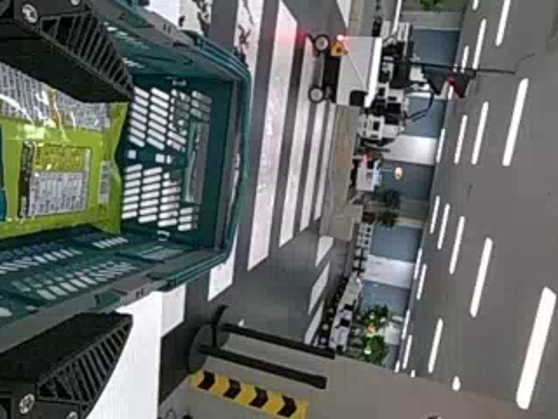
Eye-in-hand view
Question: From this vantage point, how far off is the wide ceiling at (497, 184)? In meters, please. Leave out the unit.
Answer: 5.941

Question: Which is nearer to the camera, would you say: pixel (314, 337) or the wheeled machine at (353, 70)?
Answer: wheeled machine at (353, 70)

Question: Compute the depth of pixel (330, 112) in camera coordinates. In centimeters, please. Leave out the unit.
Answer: 574.5

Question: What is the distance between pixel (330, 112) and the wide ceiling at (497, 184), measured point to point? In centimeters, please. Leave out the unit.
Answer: 286.7

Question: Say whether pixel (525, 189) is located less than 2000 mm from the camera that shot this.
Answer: no

